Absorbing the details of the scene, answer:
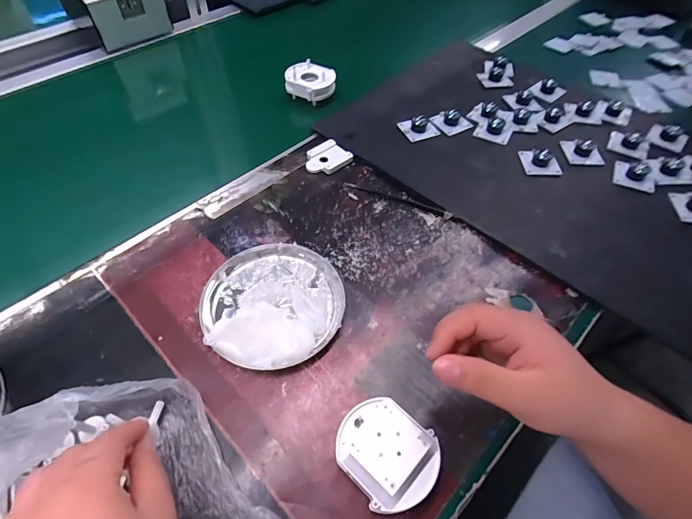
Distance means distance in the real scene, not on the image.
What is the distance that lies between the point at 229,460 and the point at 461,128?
0.47 metres

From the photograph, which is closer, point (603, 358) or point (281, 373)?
point (281, 373)

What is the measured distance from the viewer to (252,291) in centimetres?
37.4

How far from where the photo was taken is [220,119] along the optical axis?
37.51 inches

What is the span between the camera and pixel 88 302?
0.36 meters

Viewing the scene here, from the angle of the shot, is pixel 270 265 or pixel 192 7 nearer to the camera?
pixel 270 265

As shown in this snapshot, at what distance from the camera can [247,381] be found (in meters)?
0.32

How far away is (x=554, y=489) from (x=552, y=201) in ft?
1.08

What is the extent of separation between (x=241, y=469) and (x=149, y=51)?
730 millimetres

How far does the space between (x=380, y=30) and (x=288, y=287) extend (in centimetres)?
68.2

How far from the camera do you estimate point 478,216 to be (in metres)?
0.43

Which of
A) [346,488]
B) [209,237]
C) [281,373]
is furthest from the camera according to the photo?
[209,237]

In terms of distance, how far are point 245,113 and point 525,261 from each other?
77.2cm

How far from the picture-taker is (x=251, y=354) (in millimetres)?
320

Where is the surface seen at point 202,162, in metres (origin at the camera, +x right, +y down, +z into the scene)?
(-0.366, -0.246, 0.987)

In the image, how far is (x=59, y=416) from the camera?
24.3cm

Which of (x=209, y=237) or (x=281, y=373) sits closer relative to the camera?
(x=281, y=373)

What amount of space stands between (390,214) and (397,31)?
0.56 meters

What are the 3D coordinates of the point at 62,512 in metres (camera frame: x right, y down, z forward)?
(-0.133, 0.119, 0.179)

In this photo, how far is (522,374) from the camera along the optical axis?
216mm

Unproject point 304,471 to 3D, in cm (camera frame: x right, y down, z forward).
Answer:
(-3.0, 15.6, 28.3)

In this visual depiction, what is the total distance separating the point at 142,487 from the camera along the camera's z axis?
0.21 m

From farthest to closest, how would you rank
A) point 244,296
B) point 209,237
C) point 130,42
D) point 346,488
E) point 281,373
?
point 130,42 > point 209,237 > point 244,296 > point 281,373 > point 346,488
